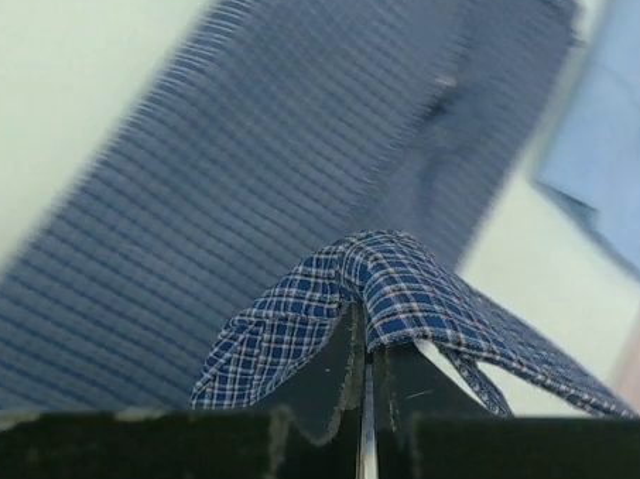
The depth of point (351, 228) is three hundred fifty-nine millimetres.
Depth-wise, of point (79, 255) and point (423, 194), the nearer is point (79, 255).
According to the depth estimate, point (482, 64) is four hundred twelve millimetres from the camera.
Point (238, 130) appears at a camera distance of three hundred twenty-nine millimetres.
